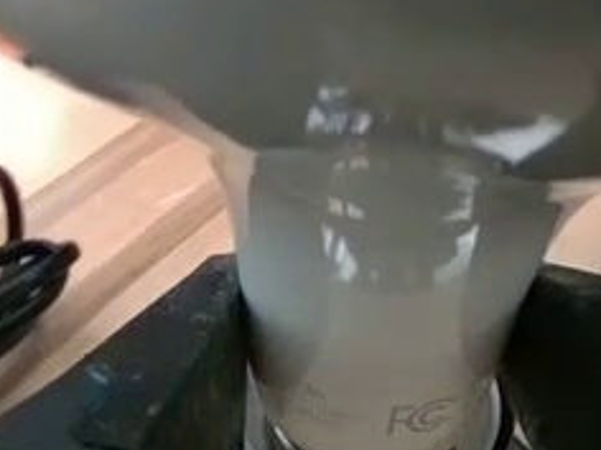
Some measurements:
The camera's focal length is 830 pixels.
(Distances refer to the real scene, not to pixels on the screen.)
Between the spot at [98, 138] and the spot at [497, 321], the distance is 23.2 centimeters.
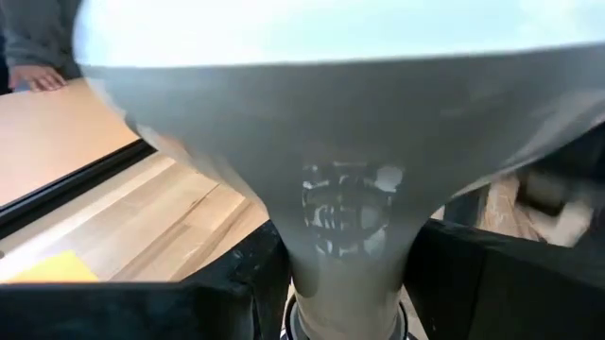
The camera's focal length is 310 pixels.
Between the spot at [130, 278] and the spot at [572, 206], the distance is 27.7 centimeters.
